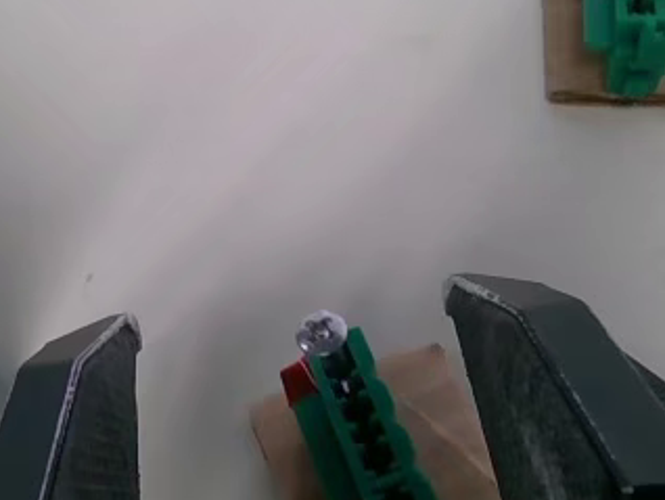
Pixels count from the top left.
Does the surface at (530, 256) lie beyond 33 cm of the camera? Nope
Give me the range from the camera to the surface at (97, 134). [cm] ~15.5 cm
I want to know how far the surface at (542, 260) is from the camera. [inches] ~5.3 in
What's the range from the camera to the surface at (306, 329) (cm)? ~10.4 cm
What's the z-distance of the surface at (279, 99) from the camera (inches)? ~6.2 in
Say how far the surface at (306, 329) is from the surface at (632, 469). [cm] ~4.7 cm
